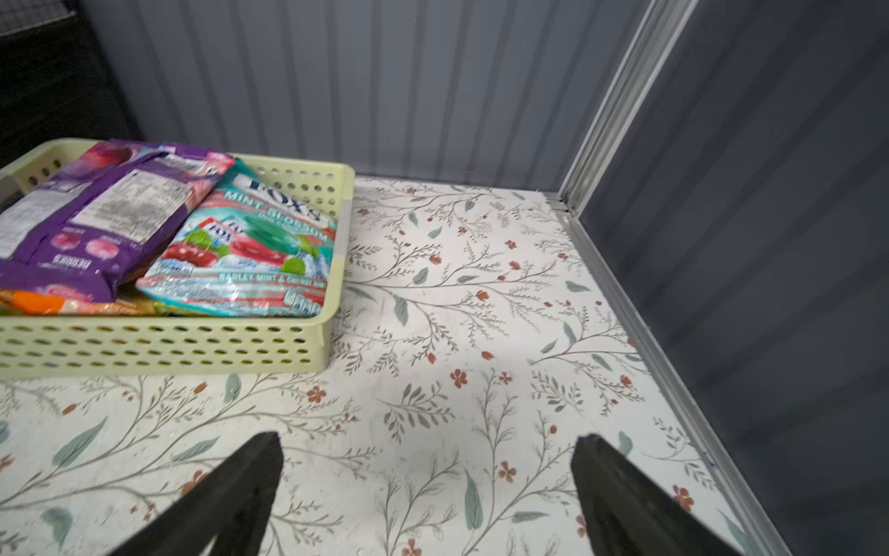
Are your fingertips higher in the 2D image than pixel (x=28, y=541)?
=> yes
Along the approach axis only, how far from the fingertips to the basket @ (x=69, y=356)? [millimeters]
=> around 112 millimeters
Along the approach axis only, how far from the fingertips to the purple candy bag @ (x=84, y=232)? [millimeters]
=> around 146 millimeters
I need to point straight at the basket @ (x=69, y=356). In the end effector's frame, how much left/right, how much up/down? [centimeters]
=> left by 26.5 centimeters; down by 6.3 centimeters
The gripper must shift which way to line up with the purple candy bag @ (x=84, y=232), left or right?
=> left
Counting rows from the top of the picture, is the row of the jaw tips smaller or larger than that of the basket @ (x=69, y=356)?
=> larger
